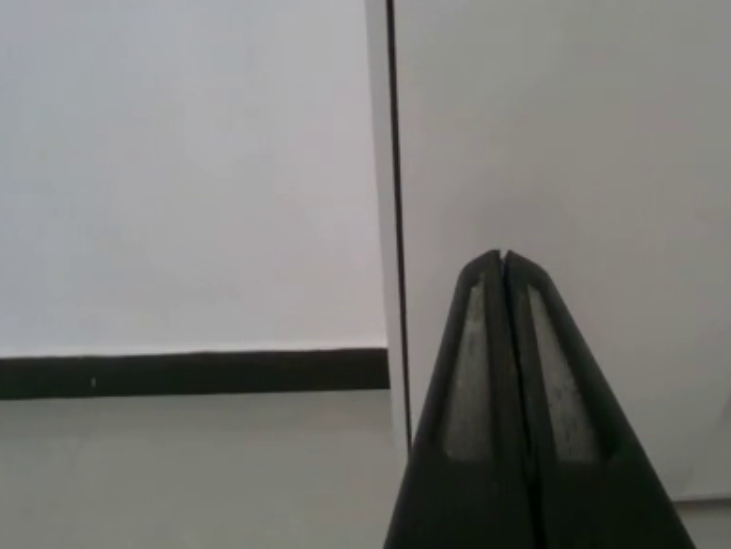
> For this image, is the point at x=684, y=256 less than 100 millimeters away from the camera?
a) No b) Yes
a
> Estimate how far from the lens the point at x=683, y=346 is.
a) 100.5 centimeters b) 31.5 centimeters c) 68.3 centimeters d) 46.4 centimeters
b
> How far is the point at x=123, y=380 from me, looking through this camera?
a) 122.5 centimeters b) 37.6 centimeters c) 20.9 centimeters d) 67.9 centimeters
d
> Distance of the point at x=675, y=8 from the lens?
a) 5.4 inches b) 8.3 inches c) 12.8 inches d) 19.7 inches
b
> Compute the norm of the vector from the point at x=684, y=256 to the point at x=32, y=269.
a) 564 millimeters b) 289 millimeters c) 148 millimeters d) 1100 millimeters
a
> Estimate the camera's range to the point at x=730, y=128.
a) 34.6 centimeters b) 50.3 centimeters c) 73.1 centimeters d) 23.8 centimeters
d
